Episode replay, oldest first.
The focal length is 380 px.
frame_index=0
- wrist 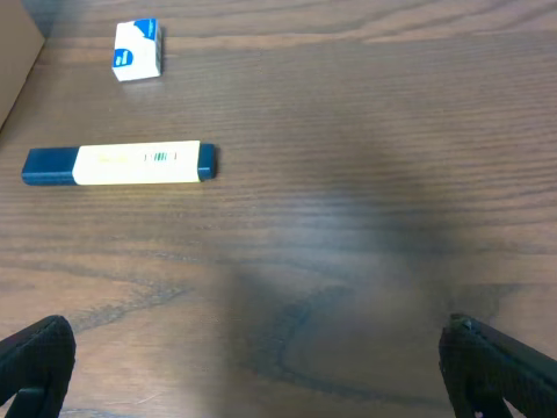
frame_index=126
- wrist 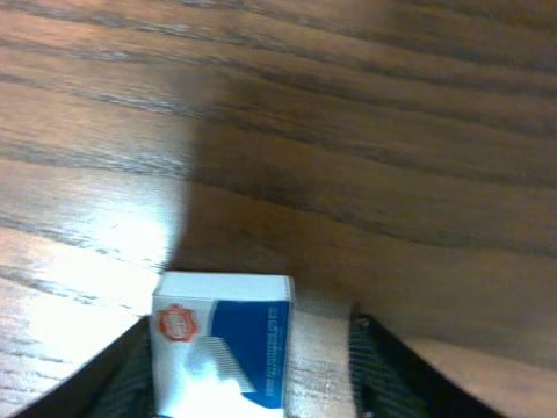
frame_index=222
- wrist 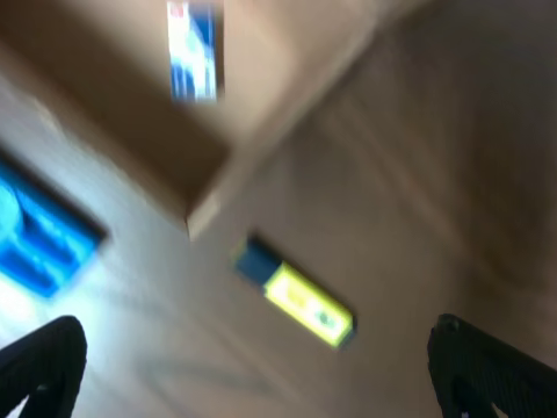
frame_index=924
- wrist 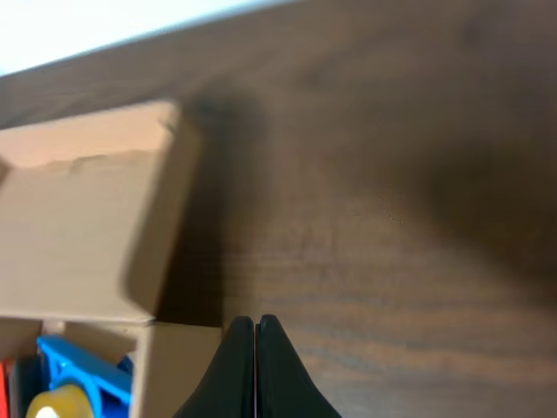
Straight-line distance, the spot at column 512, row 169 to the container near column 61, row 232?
12.5 inches
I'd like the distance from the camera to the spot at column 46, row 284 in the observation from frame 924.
9.3 inches
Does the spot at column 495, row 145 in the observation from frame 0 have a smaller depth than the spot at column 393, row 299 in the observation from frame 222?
yes
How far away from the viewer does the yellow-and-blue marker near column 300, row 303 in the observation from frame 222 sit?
11.7 inches
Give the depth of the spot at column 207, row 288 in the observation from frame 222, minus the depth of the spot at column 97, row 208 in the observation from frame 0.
2.7 inches
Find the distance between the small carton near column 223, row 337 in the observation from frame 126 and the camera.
3.1 inches
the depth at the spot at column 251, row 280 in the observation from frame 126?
3.4 inches
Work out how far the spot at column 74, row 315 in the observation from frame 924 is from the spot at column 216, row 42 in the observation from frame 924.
11.5 inches
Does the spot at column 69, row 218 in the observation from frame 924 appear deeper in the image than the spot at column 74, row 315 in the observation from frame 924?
yes
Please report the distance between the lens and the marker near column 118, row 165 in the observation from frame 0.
8.5 inches
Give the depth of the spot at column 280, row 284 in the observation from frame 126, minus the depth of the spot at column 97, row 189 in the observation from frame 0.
-5.4 inches
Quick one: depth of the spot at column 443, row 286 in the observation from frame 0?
7.4 inches
